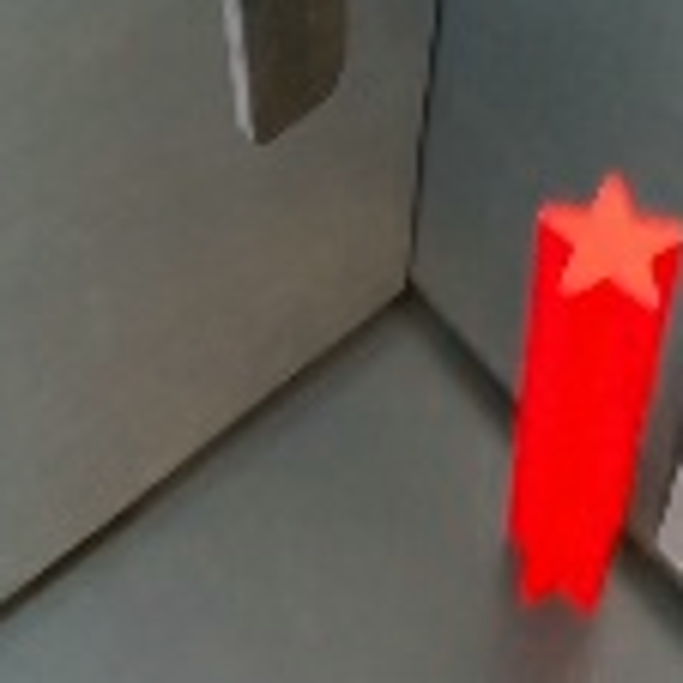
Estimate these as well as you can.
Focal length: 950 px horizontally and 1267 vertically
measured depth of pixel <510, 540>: 302 mm
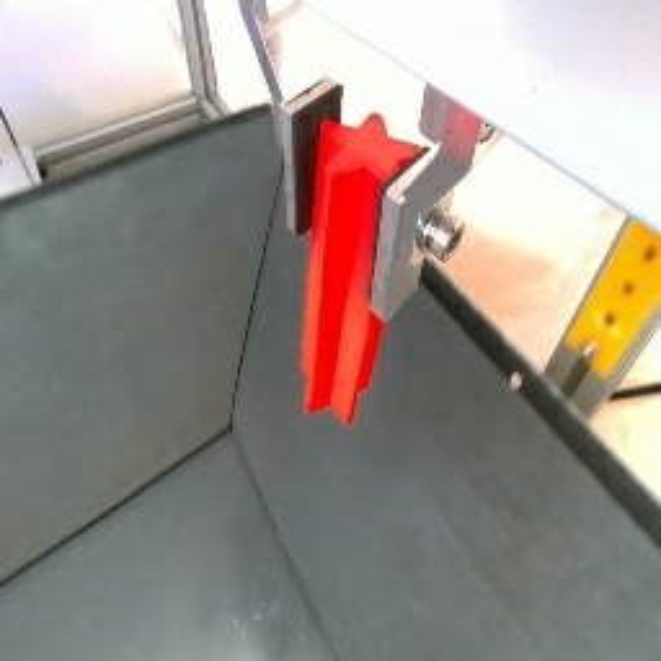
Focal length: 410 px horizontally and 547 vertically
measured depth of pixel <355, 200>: 138 mm
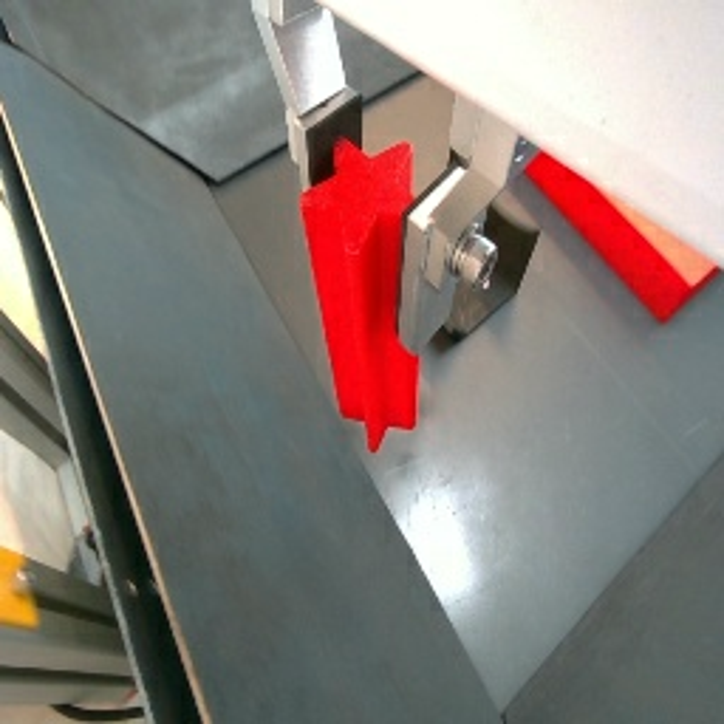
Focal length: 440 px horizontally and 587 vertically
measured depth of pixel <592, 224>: 490 mm
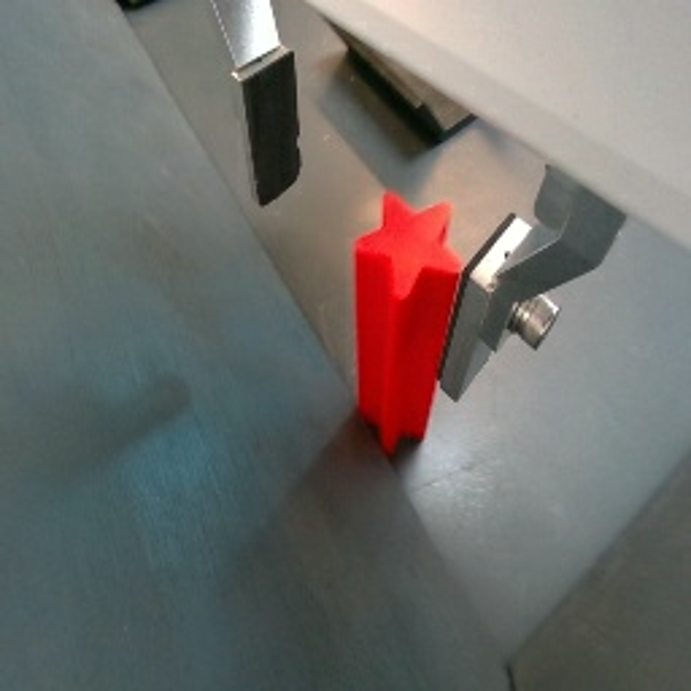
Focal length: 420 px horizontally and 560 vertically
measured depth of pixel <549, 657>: 162 mm
